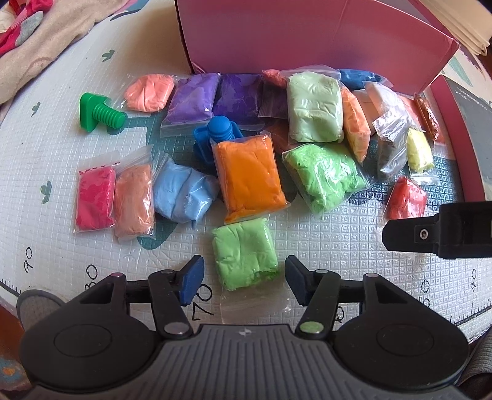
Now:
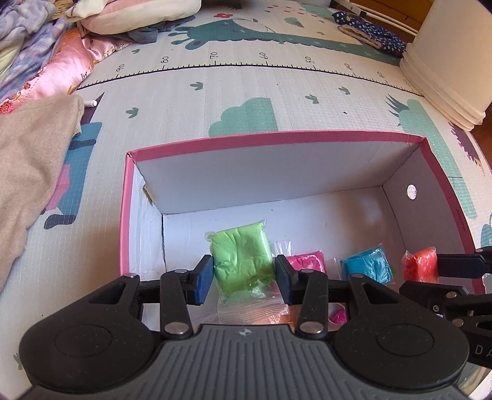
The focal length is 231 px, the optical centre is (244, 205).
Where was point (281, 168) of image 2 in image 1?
out of view
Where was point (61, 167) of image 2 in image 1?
out of view
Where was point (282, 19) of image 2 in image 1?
out of view
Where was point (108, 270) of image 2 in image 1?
[160, 20]
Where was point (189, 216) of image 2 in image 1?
out of view
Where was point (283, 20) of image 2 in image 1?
out of view
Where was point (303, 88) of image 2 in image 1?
out of view
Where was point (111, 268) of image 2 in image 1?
[162, 19]
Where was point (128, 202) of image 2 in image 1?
out of view
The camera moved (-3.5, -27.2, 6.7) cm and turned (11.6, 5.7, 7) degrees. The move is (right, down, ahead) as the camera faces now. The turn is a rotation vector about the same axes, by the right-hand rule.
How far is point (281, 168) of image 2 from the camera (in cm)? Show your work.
Same point in image 1: out of view, so can't triangulate
Depth by eye ~ 19.7 cm
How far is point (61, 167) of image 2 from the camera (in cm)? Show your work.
Same point in image 1: out of view, so can't triangulate
Depth by eye ~ 25.2 cm
